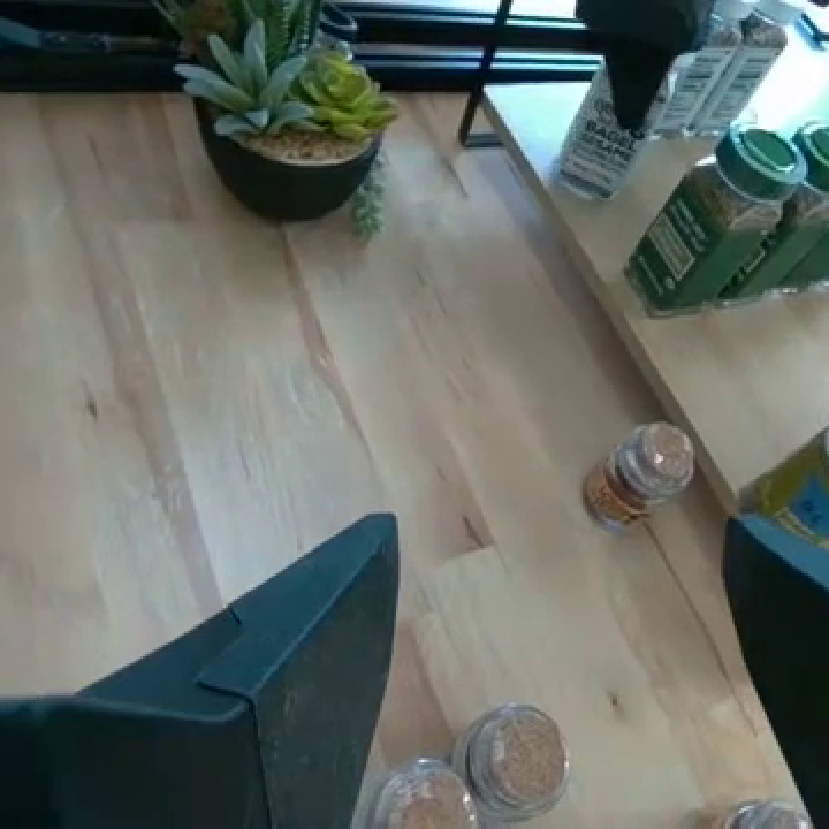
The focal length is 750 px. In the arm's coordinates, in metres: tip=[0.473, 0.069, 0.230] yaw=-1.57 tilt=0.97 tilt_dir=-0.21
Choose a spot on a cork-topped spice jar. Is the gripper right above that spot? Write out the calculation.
Cork-topped spice jar: pixel (422, 779)
Spot straight below the gripper: (344, 771)
Gap right in the image ≈ 0.020 m
Gap up in the image ≈ -0.009 m
Image right, in the arm's axes = (cos(yaw), sin(yaw)) = (cos(-1.57), sin(-1.57)) = (0.001, -1.000)
Image up, in the arm's axes = (-sin(yaw), cos(yaw)) = (1.000, 0.001)
Move = gap right * image right + gap up * image up = 0.020 * (0.001, -1.000) + (-0.009) * (1.000, 0.001) = (-0.009, -0.020) m
New position = tip + move = (0.473, 0.069) + (-0.009, -0.020) = (0.464, 0.049) m
Distance to move = sqrt((-0.009)^2 + (-0.020)^2) = 0.022 m
Lined up (within 0.02 m)? 0.022 >= 0.02, so no
